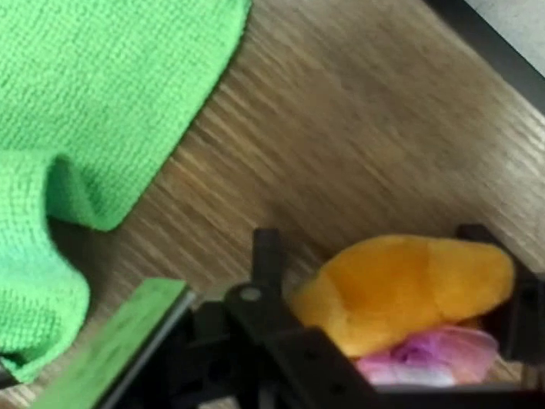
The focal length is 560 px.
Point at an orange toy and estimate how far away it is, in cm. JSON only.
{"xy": [404, 284], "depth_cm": 13.7}
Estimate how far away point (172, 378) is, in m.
0.113
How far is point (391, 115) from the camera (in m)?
0.166
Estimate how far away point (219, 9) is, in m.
0.161
